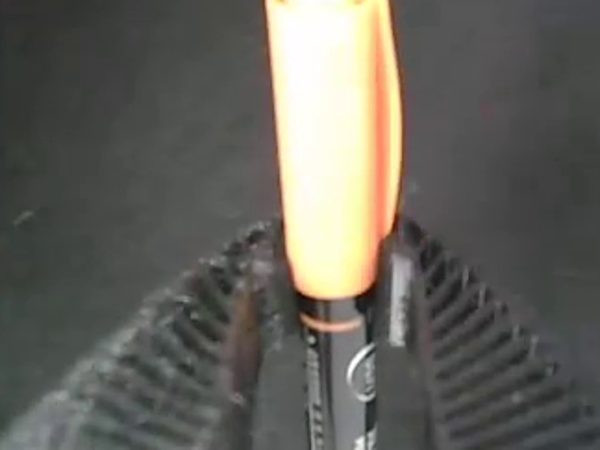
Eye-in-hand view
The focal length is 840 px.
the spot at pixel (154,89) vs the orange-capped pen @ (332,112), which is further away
My answer is the spot at pixel (154,89).
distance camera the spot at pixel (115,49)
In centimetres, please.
The spot at pixel (115,49) sits about 19.7cm away.
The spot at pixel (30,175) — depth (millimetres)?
202mm from the camera.
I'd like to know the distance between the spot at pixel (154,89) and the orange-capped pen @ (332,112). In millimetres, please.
98mm
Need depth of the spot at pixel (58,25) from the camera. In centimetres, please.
It's roughly 19.5cm from the lens.
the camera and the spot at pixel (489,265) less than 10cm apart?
nope
